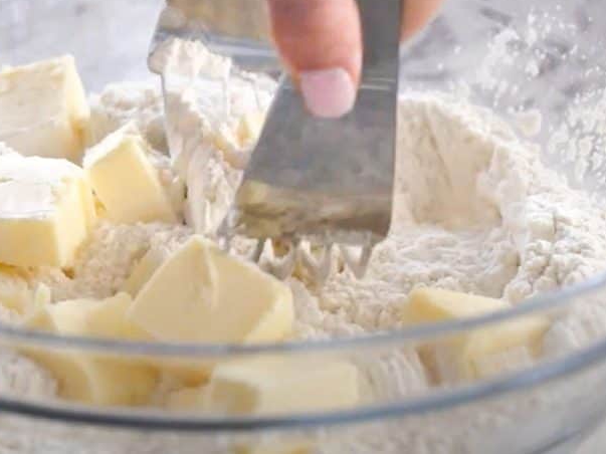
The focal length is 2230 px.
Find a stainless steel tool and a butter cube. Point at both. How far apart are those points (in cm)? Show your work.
Stainless steel tool: at (296, 148), depth ≈ 55.6 cm
Butter cube: at (211, 298), depth ≈ 53.2 cm
Offset across the image ≈ 4.2 cm
Depth offset = 55.6 - 53.2 = 2.4 cm
Distance = sqrt(offset across the image^2 + depth offset^2) = sqrt(4.2^2 + 2.4^2) = 4.8 cm
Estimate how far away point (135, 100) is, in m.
0.654
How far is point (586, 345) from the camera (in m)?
0.490
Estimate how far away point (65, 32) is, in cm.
69.8
